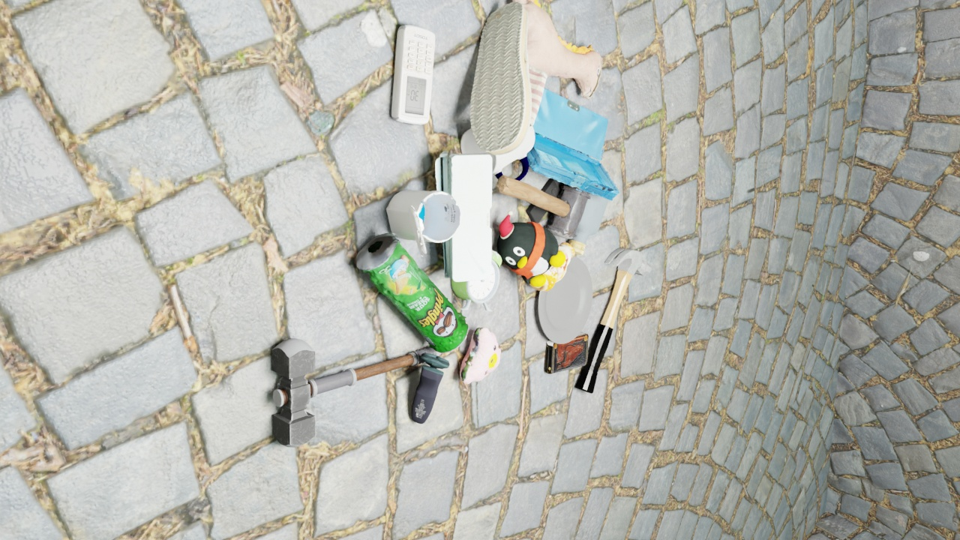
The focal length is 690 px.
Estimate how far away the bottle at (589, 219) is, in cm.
136.5
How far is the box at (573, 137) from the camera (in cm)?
125.0
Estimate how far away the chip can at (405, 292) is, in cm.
105.4
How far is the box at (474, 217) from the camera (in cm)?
108.4
